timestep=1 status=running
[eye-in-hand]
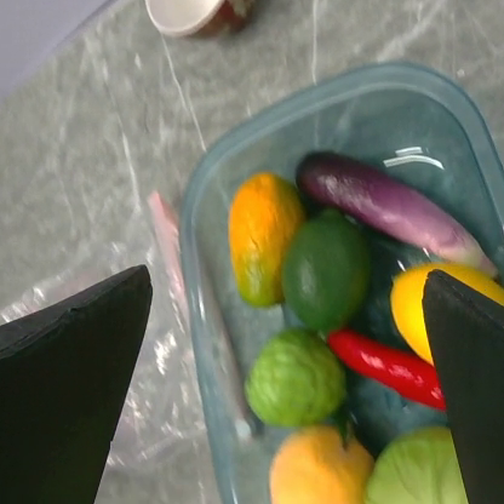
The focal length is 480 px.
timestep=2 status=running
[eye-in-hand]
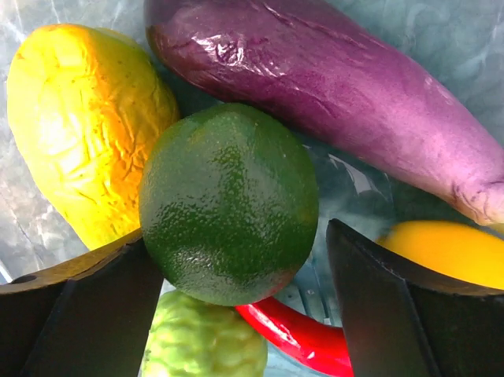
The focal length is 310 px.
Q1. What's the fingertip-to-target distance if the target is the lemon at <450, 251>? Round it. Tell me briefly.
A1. About 8 centimetres straight-line.

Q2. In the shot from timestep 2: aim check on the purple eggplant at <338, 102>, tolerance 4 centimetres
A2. no

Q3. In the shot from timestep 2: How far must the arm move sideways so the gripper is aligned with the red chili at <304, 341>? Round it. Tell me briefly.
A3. Maybe 3 centimetres right.

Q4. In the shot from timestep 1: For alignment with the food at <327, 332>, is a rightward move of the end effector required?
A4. yes

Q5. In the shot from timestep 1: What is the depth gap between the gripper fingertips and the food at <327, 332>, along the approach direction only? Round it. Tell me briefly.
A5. Around 8 centimetres forward.

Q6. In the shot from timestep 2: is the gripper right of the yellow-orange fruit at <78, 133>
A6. yes

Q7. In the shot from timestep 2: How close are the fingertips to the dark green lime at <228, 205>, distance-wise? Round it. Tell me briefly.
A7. That's about 6 centimetres.

